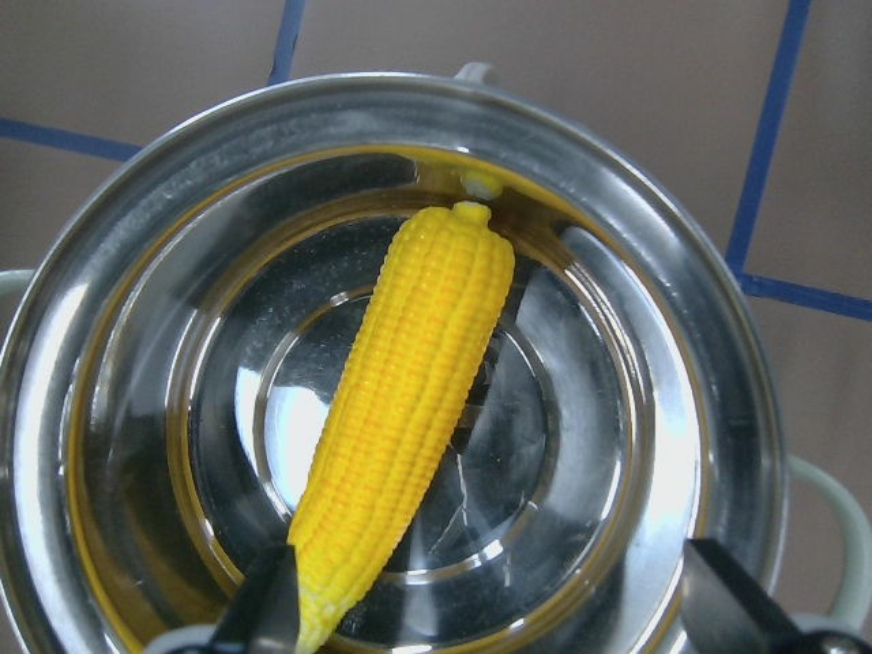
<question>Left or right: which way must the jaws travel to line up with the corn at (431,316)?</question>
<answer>left</answer>
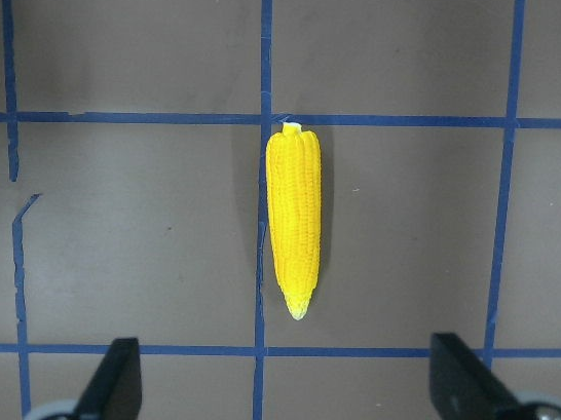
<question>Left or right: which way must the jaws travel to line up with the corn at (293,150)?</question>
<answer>right</answer>
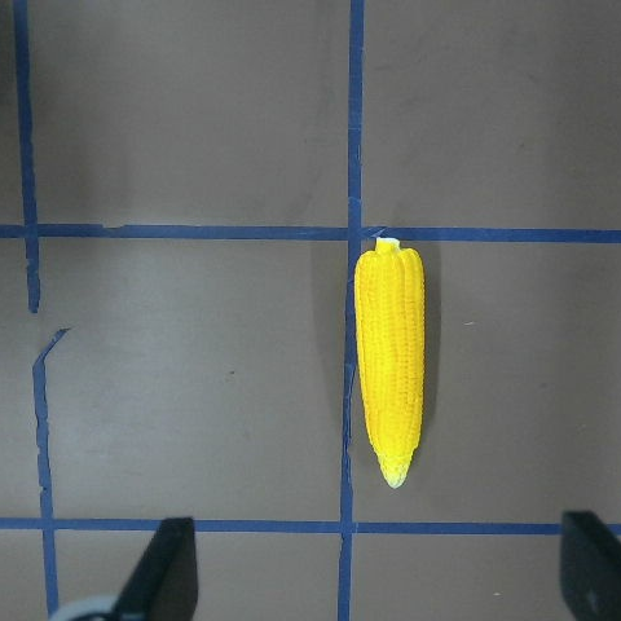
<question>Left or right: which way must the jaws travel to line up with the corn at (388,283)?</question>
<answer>right</answer>
